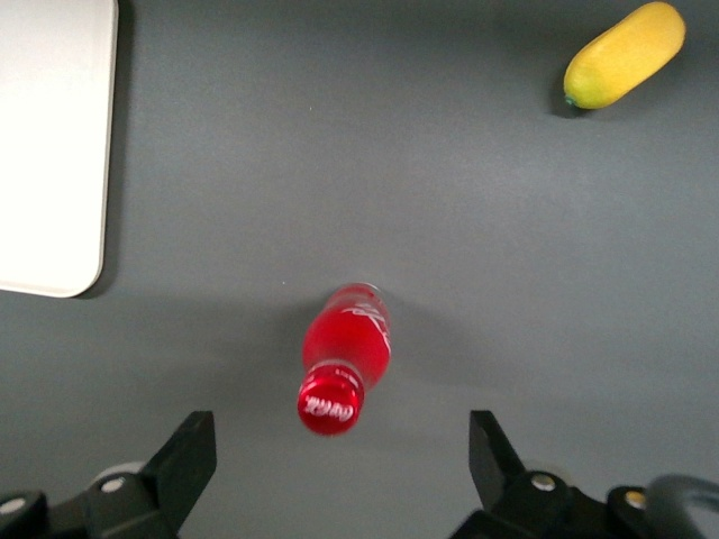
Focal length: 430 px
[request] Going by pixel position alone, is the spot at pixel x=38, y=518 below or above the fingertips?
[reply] below
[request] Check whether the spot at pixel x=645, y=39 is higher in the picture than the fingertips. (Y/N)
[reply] Y
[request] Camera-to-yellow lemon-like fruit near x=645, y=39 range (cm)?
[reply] 28.7
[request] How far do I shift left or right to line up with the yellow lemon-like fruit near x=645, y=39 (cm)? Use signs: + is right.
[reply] +19.7
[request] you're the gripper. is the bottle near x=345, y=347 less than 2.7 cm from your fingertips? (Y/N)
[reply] N
